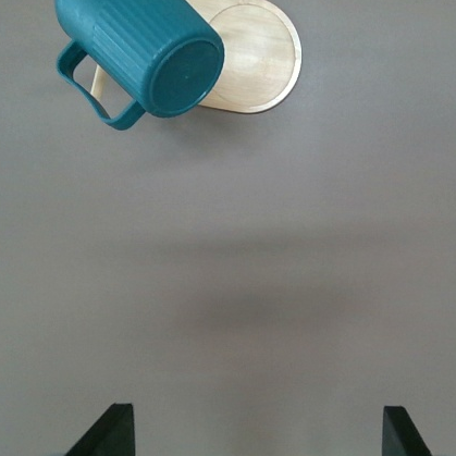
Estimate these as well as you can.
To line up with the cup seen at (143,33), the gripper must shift left.
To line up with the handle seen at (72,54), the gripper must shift left.
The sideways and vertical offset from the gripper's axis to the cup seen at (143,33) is 86 mm left and 198 mm up.
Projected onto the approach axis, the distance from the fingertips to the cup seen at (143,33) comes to 133 mm.
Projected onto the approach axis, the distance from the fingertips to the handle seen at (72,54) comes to 176 mm.
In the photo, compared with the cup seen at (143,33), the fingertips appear lower.
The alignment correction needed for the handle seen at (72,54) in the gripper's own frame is 156 mm left and 200 mm up.
